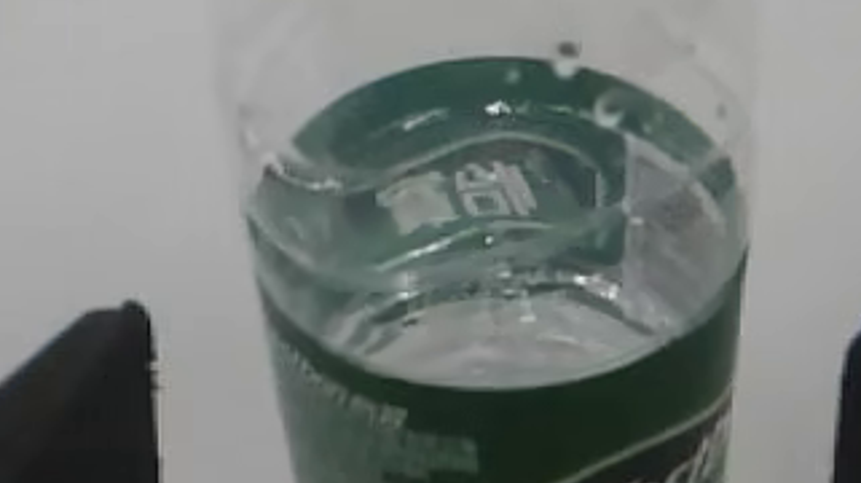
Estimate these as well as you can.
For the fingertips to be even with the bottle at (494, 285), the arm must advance 0.016 meters.
